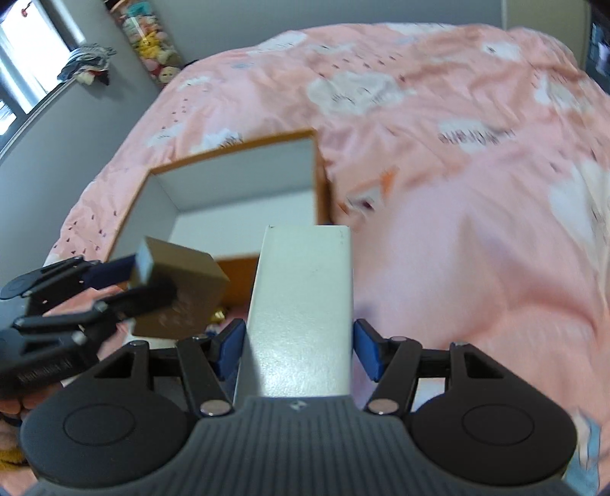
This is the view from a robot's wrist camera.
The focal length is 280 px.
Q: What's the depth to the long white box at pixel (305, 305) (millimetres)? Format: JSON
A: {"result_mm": 135}
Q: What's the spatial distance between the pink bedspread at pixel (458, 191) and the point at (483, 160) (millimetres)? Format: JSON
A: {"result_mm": 148}
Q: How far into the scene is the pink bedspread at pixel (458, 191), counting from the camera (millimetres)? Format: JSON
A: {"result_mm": 234}
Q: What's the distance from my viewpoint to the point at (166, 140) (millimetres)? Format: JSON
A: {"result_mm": 686}
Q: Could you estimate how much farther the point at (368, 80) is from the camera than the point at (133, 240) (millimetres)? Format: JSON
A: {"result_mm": 147}
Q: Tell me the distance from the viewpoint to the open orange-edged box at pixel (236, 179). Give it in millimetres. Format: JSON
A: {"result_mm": 459}
